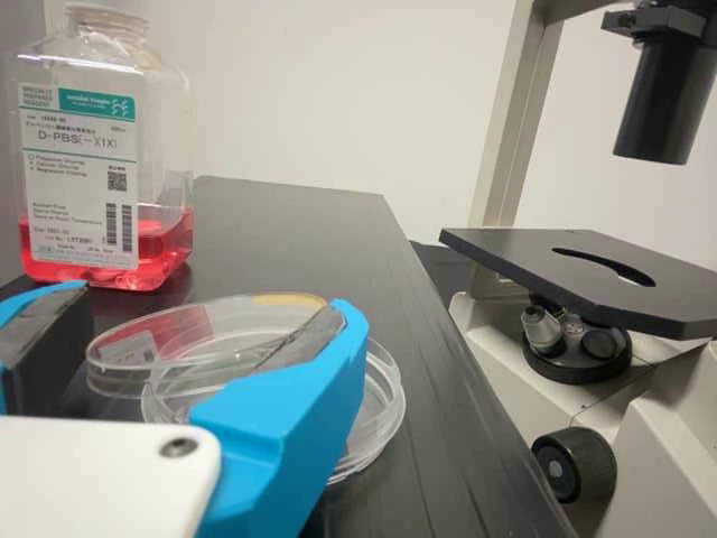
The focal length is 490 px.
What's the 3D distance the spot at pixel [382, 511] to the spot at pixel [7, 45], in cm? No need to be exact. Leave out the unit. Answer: 32
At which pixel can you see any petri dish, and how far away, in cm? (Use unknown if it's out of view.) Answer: [375, 416], 18 centimeters
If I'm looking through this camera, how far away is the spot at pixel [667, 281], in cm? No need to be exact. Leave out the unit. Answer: 34
